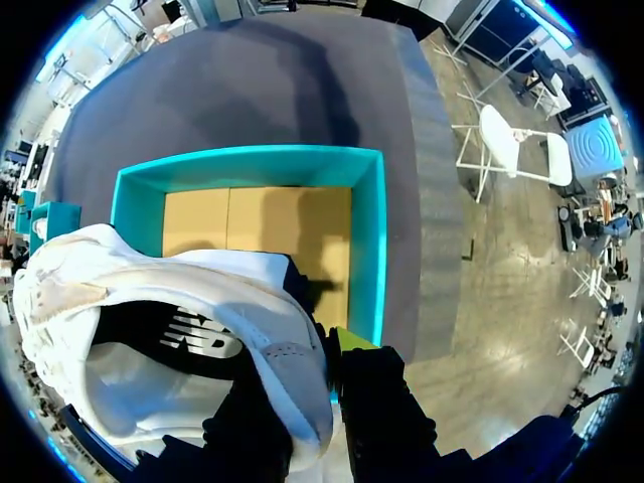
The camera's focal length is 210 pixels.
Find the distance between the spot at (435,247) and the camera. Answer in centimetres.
The spot at (435,247) sits about 36.4cm away.
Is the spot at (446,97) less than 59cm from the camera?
no
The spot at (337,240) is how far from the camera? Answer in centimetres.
Estimated at 34.4cm.
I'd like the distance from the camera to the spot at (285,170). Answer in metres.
About 0.269m.
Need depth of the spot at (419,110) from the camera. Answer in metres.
Roughly 0.364m from the viewpoint.
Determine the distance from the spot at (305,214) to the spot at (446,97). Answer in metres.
approx 1.761m
